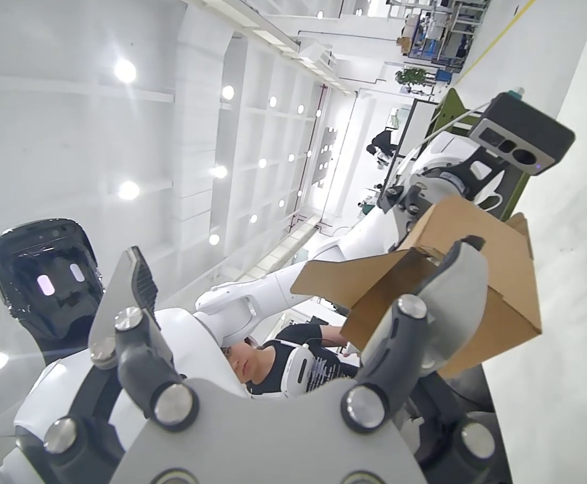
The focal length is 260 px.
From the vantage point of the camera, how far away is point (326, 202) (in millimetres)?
6438

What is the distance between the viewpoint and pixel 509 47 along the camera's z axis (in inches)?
80.99

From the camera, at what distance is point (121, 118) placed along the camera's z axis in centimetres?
297.5

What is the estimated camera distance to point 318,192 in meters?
6.503

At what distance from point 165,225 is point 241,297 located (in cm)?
409.5

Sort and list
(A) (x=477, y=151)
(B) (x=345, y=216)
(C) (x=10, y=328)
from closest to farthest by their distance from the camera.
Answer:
(A) (x=477, y=151)
(C) (x=10, y=328)
(B) (x=345, y=216)

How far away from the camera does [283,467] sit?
5.2 centimetres

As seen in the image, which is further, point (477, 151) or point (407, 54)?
point (407, 54)

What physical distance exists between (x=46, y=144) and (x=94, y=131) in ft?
1.725

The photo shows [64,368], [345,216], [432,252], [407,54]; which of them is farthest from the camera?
[345,216]

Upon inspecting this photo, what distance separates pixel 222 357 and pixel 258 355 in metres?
0.464

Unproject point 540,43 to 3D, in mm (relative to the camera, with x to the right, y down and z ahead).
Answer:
(1713, -1355, 1530)

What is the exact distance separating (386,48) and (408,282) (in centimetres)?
516.0

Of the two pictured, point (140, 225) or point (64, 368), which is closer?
point (64, 368)

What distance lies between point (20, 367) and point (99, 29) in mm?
4478

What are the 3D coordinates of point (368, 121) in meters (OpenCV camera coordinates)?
(1.640, -2.701, 5.488)

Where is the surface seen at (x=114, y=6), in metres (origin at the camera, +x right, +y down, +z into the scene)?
(-2.029, -2.676, 2.439)

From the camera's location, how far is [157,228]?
399.5cm

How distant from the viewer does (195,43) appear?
3249 mm

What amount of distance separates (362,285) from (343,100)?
6.528 meters

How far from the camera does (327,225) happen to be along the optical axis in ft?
21.319

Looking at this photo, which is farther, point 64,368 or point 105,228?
point 105,228

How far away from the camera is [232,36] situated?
3867mm
